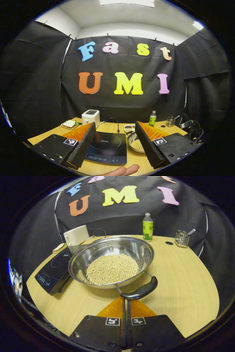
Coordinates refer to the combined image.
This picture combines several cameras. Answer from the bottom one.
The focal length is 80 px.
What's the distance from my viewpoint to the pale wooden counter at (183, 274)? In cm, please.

20.0 cm

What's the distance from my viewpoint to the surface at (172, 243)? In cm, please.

41.1 cm

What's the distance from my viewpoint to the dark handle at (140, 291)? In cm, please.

12.1 cm

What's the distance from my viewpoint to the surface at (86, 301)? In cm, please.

18.2 cm

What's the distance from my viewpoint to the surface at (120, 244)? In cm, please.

33.2 cm

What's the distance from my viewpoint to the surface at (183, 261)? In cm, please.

25.3 cm

